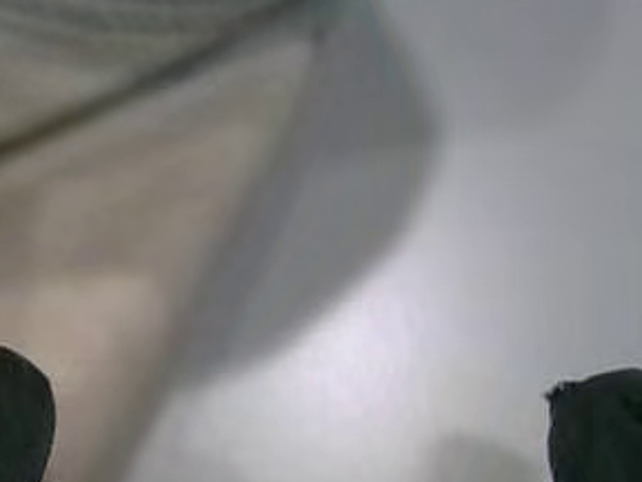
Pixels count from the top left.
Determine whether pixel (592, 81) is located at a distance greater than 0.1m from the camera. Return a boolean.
true

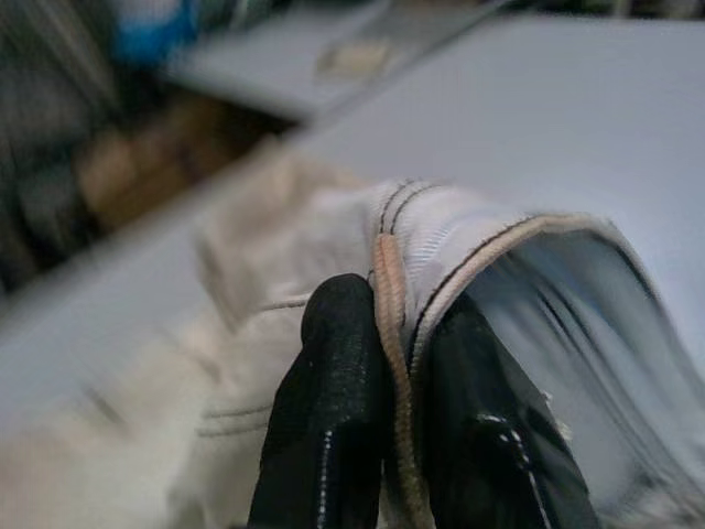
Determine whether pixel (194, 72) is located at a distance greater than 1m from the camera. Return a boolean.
false

